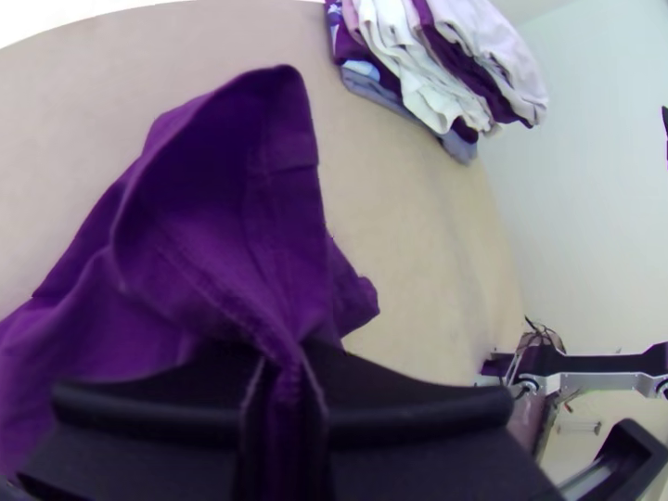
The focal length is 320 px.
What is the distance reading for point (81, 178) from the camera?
17.6cm

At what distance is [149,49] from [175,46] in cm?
2.7

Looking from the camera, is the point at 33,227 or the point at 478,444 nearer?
the point at 478,444

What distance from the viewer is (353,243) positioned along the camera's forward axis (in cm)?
33.5

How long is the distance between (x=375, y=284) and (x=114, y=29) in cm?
38.0

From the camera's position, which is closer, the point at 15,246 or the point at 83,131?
the point at 15,246

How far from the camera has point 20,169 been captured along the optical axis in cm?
14.3

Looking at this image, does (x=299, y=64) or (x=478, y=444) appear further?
(x=299, y=64)

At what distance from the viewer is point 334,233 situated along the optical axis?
0.320 metres

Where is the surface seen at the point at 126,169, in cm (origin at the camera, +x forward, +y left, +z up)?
(20.0, 15.4, 6.4)

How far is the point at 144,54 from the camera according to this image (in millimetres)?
213

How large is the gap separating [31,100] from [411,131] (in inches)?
18.40

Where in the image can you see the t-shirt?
(229, 212)

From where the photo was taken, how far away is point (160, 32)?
0.735ft

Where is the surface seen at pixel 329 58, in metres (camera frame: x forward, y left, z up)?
(0.363, -0.004, 0.248)

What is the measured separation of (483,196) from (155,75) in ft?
1.933

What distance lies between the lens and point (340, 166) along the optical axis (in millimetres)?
340

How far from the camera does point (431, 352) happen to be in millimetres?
409
